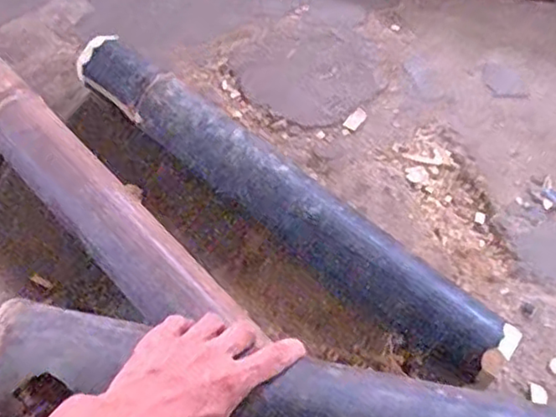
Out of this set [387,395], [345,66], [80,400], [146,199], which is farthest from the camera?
[345,66]

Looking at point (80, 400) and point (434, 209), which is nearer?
point (80, 400)

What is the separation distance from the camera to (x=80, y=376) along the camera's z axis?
18.80 inches

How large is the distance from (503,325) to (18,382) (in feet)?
1.335

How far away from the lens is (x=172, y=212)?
0.698 m

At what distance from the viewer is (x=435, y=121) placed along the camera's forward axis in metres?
0.764

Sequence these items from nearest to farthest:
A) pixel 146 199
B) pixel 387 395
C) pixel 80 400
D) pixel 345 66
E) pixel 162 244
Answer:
1. pixel 80 400
2. pixel 387 395
3. pixel 162 244
4. pixel 146 199
5. pixel 345 66

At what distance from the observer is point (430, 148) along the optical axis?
749mm

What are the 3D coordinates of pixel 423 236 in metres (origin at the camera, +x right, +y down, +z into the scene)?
(0.157, 0.030, 0.693)

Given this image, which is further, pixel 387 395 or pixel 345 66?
pixel 345 66

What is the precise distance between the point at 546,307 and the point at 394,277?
175 millimetres

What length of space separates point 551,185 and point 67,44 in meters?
0.603

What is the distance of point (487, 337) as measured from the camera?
577 mm

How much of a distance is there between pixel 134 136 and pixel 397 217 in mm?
298

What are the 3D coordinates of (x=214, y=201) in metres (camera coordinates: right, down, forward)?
(-0.066, -0.007, 0.675)

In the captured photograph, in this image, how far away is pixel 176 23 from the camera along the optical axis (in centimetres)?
82.2

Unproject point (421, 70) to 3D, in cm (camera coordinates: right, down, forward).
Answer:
(17.7, -17.0, 79.4)

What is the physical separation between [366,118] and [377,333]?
26.8cm

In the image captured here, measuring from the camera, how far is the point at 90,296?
2.083 ft

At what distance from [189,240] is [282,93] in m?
0.220

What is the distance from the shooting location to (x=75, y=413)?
15.78 inches

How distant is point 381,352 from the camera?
61.9 cm
